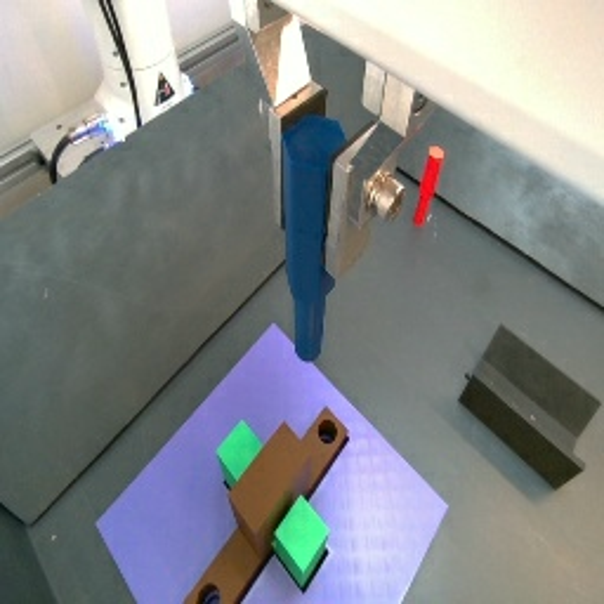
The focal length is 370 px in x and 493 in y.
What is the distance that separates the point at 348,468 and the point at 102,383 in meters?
0.28

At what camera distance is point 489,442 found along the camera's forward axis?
424mm

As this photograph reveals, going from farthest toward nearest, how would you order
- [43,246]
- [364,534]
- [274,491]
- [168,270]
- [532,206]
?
[532,206] > [168,270] > [43,246] > [364,534] > [274,491]

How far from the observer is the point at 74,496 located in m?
0.39

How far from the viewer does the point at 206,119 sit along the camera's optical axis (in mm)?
475

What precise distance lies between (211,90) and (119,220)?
0.17 m

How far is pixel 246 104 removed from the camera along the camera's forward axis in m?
0.51

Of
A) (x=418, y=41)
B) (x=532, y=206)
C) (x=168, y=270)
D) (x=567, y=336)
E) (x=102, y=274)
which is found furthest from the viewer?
(x=532, y=206)

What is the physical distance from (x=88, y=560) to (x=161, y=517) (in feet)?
0.33

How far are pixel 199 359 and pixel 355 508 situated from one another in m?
0.24

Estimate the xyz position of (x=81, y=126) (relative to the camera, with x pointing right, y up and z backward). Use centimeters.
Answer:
(-35.4, 22.2, -60.7)

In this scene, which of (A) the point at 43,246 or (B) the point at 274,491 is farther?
(A) the point at 43,246

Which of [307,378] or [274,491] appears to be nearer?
[274,491]

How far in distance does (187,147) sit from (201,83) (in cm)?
54.7

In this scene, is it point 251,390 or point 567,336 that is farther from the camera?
point 567,336

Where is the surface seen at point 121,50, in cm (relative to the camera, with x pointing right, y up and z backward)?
(-22.9, 25.2, -48.3)

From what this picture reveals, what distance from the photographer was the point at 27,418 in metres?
0.37

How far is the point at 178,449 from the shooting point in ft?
1.19

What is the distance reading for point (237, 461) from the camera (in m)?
0.30

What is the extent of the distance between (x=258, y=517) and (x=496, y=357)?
1.150ft

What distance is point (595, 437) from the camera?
1.400ft

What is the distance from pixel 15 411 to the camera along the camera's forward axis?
0.36 m

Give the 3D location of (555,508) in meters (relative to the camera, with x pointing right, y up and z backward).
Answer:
(0.278, -0.163, -0.389)
